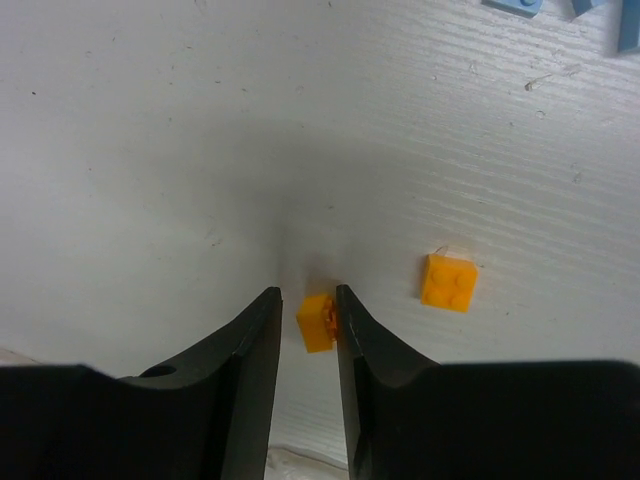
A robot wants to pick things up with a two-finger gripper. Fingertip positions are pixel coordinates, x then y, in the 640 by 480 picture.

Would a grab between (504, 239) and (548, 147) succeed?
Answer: No

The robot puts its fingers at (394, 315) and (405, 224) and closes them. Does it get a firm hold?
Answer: No

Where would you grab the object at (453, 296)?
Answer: [[390, 272], [502, 290]]

